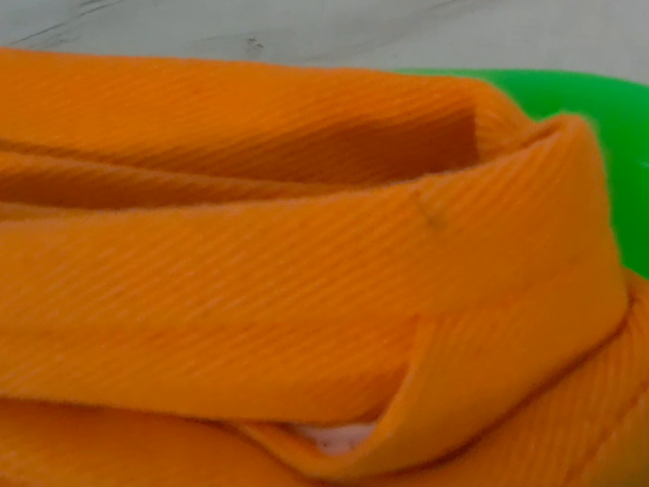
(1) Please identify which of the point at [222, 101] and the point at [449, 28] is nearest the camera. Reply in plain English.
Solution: That would be the point at [222, 101].
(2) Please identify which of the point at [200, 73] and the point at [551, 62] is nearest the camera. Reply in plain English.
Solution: That would be the point at [200, 73].
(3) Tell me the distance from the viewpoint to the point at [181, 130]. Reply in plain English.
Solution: Roughly 9.7 cm.
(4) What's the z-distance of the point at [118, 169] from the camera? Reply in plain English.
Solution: It's 10.0 cm away.
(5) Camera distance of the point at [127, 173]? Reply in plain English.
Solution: Close to 9.8 cm.
